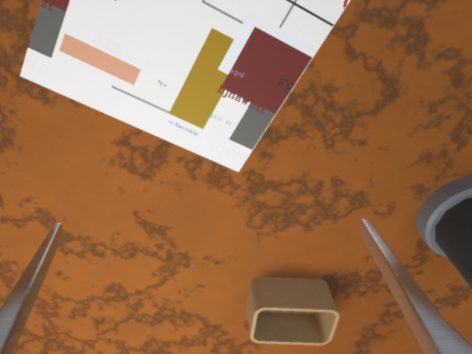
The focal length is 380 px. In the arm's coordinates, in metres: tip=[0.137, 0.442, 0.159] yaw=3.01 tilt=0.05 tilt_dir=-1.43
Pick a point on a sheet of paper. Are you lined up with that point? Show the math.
Sheet of paper: at (191, 32)
Spot straight below the gripper: (204, 57)
Gap right in the image ~ -0.011 m
Gap up in the image ~ 0.019 m
Image right, in the arm's axes = (cos(yaw), sin(yaw)) = (cos(3.01), sin(3.01)) = (-0.991, 0.131)
Image up, in the arm's axes = (-sin(yaw), cos(yaw)) = (-0.131, -0.991)
Move = gap right * image right + gap up * image up = -0.011 * (-0.991, 0.131) + 0.019 * (-0.131, -0.991) = (0.008, -0.020) m
Goal = tip + move = (0.137, 0.442) + (0.008, -0.020) = (0.145, 0.422) m
Length of the move = sqrt(0.008**2 + (-0.020)**2) = 0.022 m
Lined up (within 0.02 m)? 0.022 >= 0.02, so no
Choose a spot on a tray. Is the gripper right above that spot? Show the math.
Tray: at (287, 321)
Spot straight below the gripper: (204, 57)
Gap right in the image ~ 0.097 m
Gap up in the image ~ -0.308 m
Image right, in the arm's axes = (cos(yaw), sin(yaw)) = (cos(3.01), sin(3.01)) = (-0.991, 0.131)
Image up, in the arm's axes = (-sin(yaw), cos(yaw)) = (-0.131, -0.991)
Move = gap right * image right + gap up * image up = 0.097 * (-0.991, 0.131) + (-0.308) * (-0.131, -0.991) = (-0.056, 0.318) m
Goal = tip + move = (0.137, 0.442) + (-0.056, 0.318) = (0.081, 0.760) m
Length of the move = sqrt((-0.056)**2 + 0.318**2) = 0.323 m
Lined up (within 0.02 m)? 0.323 >= 0.02, so no
